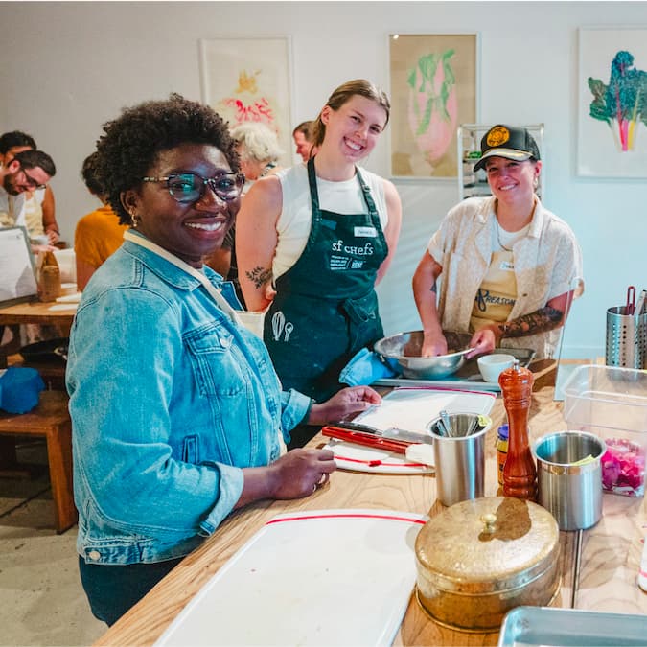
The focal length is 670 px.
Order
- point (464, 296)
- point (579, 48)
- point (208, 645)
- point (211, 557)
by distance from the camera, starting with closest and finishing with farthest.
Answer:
point (208, 645)
point (211, 557)
point (464, 296)
point (579, 48)

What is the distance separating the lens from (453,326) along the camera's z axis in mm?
2338

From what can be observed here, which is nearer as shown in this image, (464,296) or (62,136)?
(464,296)

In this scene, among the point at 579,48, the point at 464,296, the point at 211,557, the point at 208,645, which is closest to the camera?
the point at 208,645

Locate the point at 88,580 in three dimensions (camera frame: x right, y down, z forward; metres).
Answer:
(-0.42, 0.46, 1.22)

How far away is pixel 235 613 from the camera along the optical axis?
93cm

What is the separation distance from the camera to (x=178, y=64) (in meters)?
5.14

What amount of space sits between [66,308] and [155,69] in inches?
96.1

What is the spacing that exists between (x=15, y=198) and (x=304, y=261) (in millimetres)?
3362

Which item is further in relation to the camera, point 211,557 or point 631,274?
point 631,274

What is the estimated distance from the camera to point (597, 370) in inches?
56.1

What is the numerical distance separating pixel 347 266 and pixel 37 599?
175 centimetres

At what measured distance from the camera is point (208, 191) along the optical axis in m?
1.20

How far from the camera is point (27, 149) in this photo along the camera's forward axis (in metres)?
4.78

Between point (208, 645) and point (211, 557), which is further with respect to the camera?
point (211, 557)

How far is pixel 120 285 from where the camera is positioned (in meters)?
1.09

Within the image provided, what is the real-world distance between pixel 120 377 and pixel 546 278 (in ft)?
5.13

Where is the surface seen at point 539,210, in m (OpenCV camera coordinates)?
(0.71, -0.37, 2.22)

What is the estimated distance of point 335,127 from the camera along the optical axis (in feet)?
7.56

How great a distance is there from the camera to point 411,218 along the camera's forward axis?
5.09 metres

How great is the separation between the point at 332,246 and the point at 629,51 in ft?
11.4

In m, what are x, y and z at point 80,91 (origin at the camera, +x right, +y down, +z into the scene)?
(-1.91, -1.83, 5.32)

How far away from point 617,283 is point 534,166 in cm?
311
